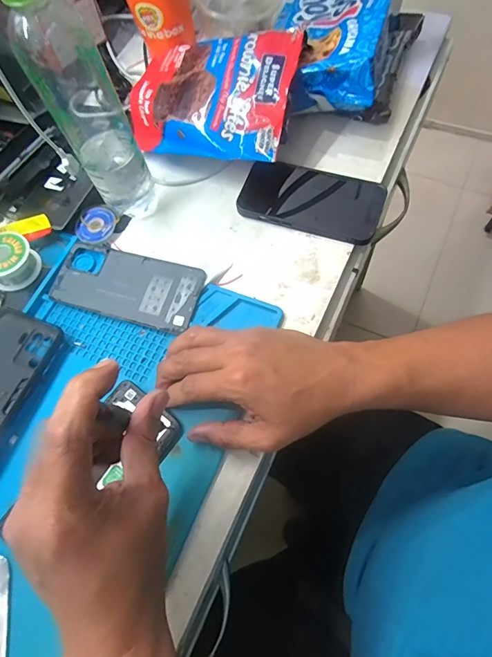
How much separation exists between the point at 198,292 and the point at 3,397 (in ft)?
0.669

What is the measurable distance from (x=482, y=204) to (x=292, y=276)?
3.906 ft

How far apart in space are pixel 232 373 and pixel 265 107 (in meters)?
0.286

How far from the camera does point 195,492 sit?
330 millimetres

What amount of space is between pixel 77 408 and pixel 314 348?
0.191 m

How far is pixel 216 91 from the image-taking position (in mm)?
422

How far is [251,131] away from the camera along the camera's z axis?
0.413 meters

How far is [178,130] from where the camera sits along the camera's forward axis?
0.437 meters

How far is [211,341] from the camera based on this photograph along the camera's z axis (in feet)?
1.064

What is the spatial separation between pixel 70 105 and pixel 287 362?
0.458m

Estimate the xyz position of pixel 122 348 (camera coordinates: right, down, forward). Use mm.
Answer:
(-120, 20, 382)

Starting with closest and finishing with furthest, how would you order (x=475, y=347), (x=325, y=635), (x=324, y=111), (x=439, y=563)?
(x=439, y=563), (x=475, y=347), (x=325, y=635), (x=324, y=111)

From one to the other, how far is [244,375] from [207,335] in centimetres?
5.3

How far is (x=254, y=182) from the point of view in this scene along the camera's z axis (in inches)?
17.28

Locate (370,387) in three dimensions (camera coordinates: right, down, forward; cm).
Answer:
(9.8, 4.7, 31.0)

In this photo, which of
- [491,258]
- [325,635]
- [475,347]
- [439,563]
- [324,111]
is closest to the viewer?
[439,563]

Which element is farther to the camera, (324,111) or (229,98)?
(324,111)

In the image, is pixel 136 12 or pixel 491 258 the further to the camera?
pixel 491 258

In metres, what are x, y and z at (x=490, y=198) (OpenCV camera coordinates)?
(0.766, -0.407, 1.227)

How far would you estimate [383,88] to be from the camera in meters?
0.447

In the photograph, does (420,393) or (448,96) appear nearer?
(420,393)

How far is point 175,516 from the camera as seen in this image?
32.4cm

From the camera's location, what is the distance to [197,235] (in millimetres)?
428
